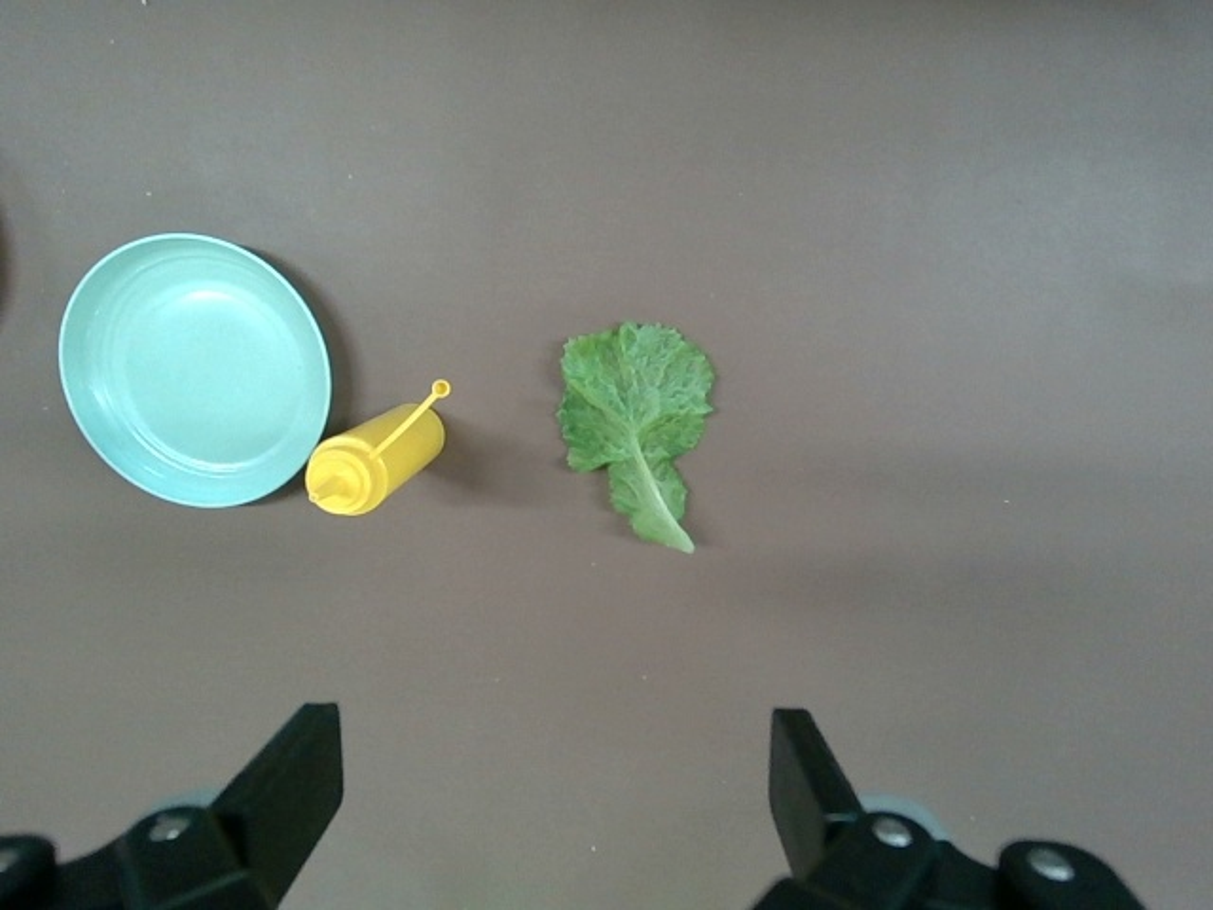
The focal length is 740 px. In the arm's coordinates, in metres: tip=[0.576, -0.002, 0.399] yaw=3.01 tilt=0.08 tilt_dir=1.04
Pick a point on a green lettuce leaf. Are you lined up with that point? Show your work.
Green lettuce leaf: pixel (637, 408)
Spot straight below the gripper: (606, 443)
Error right in the picture: about 0.024 m
Error up in the picture: about 0.026 m
Picture right, in the arm's axes = (cos(yaw), sin(yaw)) = (cos(3.01), sin(3.01)) = (-0.991, 0.131)
Picture up, in the arm's axes = (-sin(yaw), cos(yaw)) = (-0.131, -0.991)
Move = error right * picture right + error up * picture up = 0.024 * (-0.991, 0.131) + 0.026 * (-0.131, -0.991) = (-0.027, -0.023) m
Target = tip + move = (0.576, -0.002) + (-0.027, -0.023) = (0.549, -0.025) m
Length of the move = sqrt((-0.027)^2 + (-0.023)^2) = 0.035 m
Lined up (within 0.02 m)? 0.035 >= 0.02, so no
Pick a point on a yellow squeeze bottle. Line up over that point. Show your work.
Yellow squeeze bottle: pixel (378, 459)
Spot straight below the gripper: (606, 443)
Error right in the picture: about -0.127 m
Error up in the picture: about 0.013 m, after correcting for the viewing angle (in raw pixels, the point is below the landing spot)
Picture right, in the arm's axes = (cos(yaw), sin(yaw)) = (cos(3.01), sin(3.01)) = (-0.991, 0.131)
Picture up, in the arm's axes = (-sin(yaw), cos(yaw)) = (-0.131, -0.991)
Move = error right * picture right + error up * picture up = -0.127 * (-0.991, 0.131) + 0.013 * (-0.131, -0.991) = (0.124, -0.030) m
Target = tip + move = (0.576, -0.002) + (0.124, -0.030) = (0.700, -0.032) m
Length of the move = sqrt(0.124^2 + (-0.030)^2) = 0.128 m
Lined up before moving (within 0.02 m)? 0.128 >= 0.02, so no
